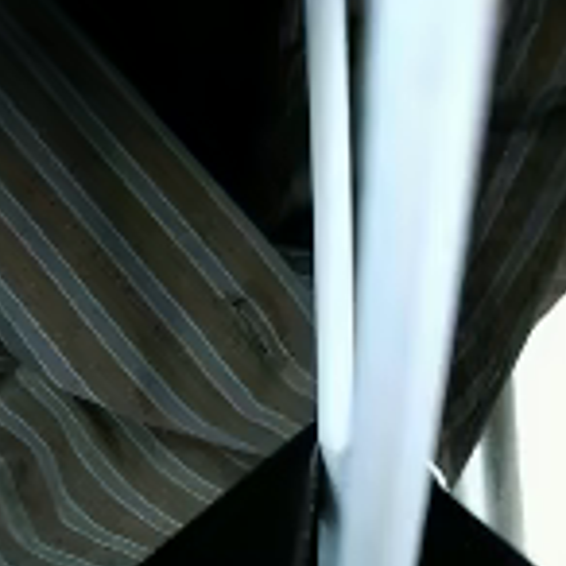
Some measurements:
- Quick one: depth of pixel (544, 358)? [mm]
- 330 millimeters
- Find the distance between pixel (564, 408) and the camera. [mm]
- 330 millimeters
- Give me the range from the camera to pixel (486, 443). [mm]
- 322 millimeters
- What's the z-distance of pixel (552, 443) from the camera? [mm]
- 327 millimeters
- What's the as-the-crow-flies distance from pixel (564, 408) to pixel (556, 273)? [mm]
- 53 millimeters
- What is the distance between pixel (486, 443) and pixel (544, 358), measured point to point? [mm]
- 38 millimeters
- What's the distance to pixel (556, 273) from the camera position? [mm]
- 310 millimeters
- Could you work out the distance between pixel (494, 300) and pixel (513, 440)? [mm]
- 57 millimeters
